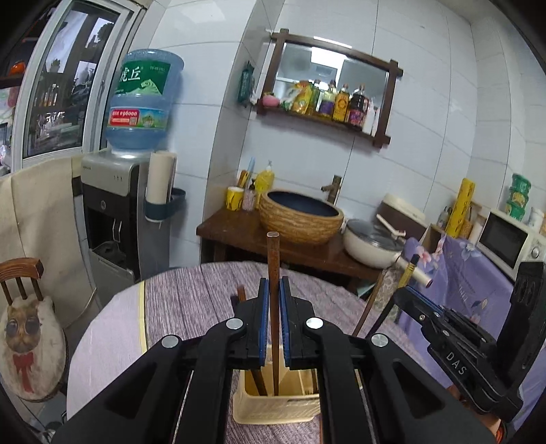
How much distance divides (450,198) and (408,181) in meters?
0.387

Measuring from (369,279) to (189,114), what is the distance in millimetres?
985

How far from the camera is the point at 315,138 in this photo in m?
1.038

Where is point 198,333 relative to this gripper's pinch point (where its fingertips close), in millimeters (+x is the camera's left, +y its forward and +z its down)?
(151, 231, 172)

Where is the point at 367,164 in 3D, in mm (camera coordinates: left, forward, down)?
(-524, 1047, -365)

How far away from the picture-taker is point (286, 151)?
108.5cm

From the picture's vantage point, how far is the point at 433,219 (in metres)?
1.087

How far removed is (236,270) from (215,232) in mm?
258

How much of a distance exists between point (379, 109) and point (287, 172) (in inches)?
25.53

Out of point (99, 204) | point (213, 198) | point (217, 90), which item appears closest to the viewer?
point (99, 204)

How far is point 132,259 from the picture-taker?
2.147 feet

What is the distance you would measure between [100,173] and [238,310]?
0.754 metres

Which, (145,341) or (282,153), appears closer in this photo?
(145,341)

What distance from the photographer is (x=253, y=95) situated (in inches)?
30.74

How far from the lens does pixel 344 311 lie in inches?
20.60

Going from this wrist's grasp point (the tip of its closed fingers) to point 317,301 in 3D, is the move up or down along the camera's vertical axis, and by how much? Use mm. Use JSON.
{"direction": "down", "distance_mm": 163}

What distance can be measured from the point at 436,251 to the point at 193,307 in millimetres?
1196

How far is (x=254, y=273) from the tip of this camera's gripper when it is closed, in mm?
481

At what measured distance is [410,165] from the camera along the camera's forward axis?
3.290 feet

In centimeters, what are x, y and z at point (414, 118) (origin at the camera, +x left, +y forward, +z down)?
(-82.7, 89.3, -65.2)

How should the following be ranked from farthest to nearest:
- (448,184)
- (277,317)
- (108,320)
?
(448,184), (108,320), (277,317)

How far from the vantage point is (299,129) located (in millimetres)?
1033

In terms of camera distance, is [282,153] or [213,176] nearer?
[213,176]

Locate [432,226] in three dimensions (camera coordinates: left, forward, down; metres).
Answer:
(-1.038, 1.080, -0.019)

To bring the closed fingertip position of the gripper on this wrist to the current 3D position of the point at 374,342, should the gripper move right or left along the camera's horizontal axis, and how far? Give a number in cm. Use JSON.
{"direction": "right", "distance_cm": 3.8}

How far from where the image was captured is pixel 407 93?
0.843m

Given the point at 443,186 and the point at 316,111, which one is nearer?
the point at 316,111
